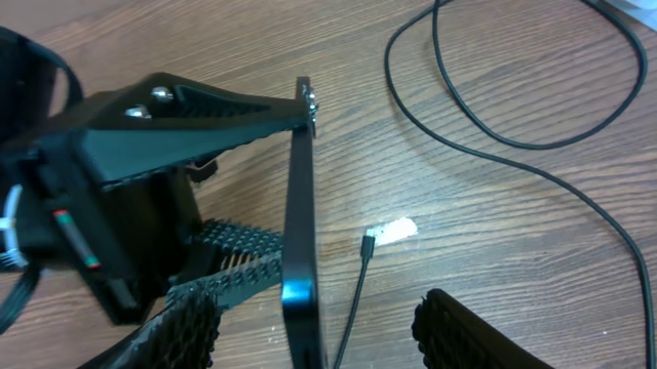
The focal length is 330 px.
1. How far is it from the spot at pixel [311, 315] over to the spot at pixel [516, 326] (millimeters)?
It comes to 288 mm.
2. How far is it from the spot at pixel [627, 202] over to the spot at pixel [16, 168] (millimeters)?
It comes to 415 mm.
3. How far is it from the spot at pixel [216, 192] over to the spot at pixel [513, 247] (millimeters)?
It comes to 304 mm.
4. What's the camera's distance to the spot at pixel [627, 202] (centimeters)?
29.2 cm.
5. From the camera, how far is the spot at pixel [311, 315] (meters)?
Approximately 0.072 m.
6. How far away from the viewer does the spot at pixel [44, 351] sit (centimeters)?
That's 36.1 cm.
